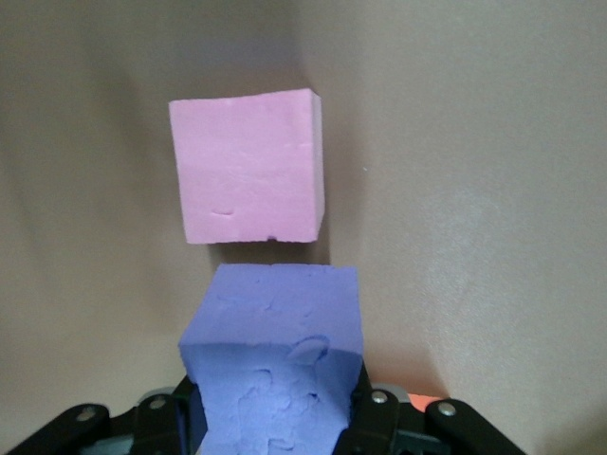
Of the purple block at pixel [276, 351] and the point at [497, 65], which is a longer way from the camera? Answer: The point at [497, 65]
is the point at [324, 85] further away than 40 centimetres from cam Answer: Nope
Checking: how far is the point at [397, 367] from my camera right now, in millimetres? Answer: Approximately 237 millimetres
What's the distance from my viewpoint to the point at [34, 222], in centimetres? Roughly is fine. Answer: Approximately 25 centimetres
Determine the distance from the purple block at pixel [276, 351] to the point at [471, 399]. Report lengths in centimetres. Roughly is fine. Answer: Approximately 18 centimetres
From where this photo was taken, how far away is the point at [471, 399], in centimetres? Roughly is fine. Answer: Approximately 24 centimetres
